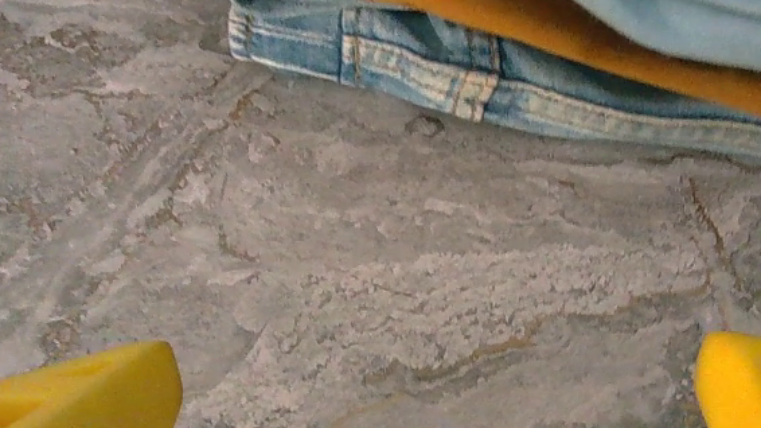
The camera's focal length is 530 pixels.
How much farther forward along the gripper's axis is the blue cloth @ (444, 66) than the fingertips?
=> Roughly 4.3 inches.
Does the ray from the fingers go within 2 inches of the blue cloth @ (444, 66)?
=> Yes.
